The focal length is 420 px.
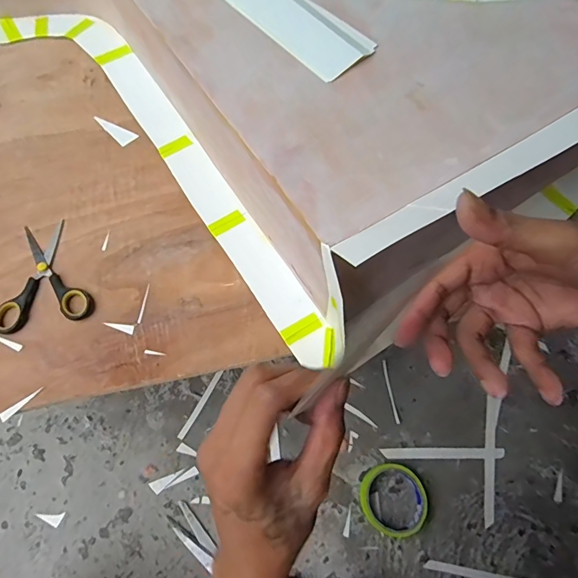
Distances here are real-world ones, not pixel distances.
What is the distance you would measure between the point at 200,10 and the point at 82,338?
0.356 meters

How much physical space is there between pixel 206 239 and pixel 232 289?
68 mm

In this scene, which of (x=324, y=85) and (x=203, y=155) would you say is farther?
(x=203, y=155)

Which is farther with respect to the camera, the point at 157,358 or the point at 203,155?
the point at 203,155

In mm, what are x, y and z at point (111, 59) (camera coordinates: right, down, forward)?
(-245, -315, 573)

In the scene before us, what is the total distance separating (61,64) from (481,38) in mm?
527

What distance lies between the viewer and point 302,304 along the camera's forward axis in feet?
1.488

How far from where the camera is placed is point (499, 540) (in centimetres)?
60.0

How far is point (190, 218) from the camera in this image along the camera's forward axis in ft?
1.599

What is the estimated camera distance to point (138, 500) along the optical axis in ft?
1.950

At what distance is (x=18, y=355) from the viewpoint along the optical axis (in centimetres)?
42.3

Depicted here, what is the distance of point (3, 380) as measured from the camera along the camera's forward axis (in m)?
0.414

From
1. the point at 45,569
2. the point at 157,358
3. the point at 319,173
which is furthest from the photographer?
the point at 45,569

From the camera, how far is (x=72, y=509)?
1.931 feet

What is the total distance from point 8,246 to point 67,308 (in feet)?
0.369

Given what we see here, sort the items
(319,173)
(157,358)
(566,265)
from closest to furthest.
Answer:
(566,265) < (319,173) < (157,358)

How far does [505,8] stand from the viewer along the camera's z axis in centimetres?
44.0

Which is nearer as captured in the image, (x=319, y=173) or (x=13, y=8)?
(x=319, y=173)

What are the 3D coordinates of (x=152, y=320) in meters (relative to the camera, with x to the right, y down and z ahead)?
(-0.145, 0.033, 0.445)

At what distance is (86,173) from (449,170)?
0.412 meters

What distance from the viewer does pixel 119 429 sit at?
0.628 meters

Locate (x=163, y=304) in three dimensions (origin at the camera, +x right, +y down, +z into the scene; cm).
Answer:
(-13.5, 1.7, 45.1)

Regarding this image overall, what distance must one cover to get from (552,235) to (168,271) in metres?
0.363
